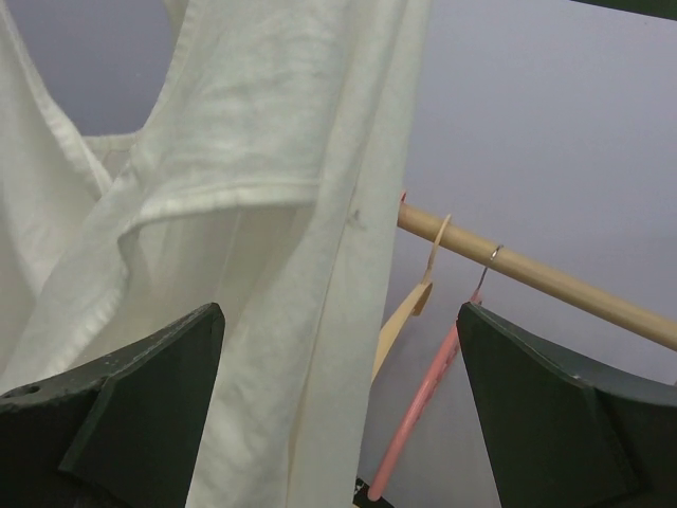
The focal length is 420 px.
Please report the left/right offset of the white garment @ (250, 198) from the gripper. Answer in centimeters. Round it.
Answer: 3 centimeters to the left
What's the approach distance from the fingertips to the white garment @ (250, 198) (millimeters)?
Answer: ~41 millimeters
